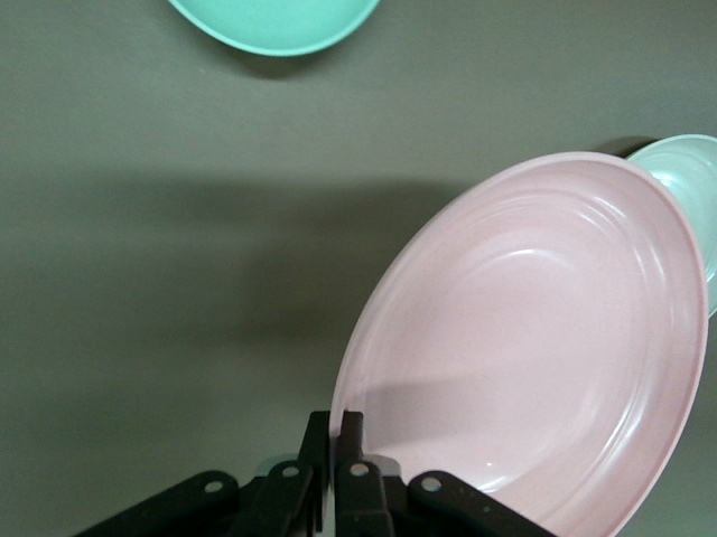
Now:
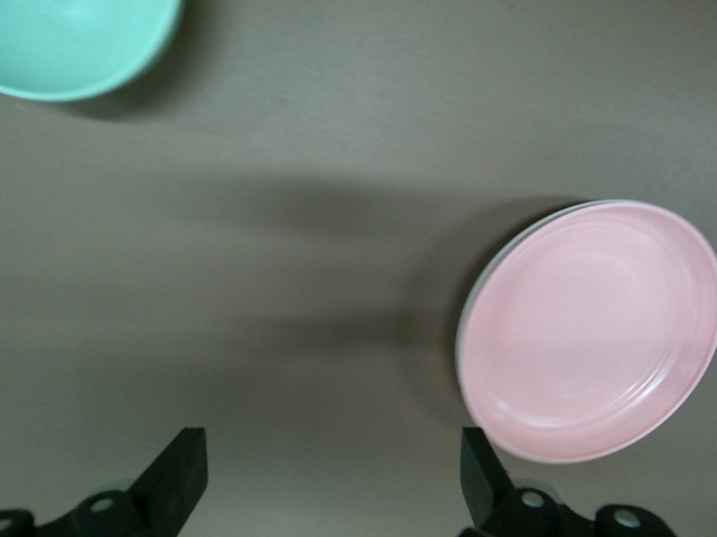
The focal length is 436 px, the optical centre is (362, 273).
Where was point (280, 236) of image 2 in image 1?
[421, 178]
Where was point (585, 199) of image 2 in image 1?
[657, 133]
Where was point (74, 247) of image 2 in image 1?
[240, 199]
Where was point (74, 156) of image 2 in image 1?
[245, 110]
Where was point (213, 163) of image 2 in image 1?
[368, 113]
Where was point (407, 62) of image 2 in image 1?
[529, 17]
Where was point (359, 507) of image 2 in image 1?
hidden
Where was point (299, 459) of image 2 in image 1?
hidden
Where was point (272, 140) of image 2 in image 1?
[419, 90]
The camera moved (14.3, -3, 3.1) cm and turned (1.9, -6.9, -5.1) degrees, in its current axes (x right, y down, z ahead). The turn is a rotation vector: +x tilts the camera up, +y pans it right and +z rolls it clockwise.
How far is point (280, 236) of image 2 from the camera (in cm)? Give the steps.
In image 1: (421, 178)
Lens distortion: small
Without the rotation = (421, 178) rotated by (-1.9, 6.9, 5.1) degrees = (483, 199)
Shift in x = 483 - 280 = 203 px
Pixels from centre = 483 - 362 = 121 px
Depth = (focal length * move right - pixels from centre * move ahead) / shift = (436 * 14.3 - 121 * 3.1) / 203 = (6234.8 - 375.1) / 203 = 5859.7 / 203 = 28.9 cm
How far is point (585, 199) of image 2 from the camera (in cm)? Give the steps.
In image 1: (657, 133)
Lens distortion: small
Without the rotation = (657, 133) rotated by (-1.9, 6.9, 5.1) degrees = (749, 167)
Shift in x = 749 - 585 = 164 px
Pixels from centre = 749 - 362 = 387 px
Depth = (focal length * move right - pixels from centre * move ahead) / shift = (436 * 14.3 - 387 * 3.1) / 164 = (6234.8 - 1199.7) / 164 = 5035.1 / 164 = 30.7 cm
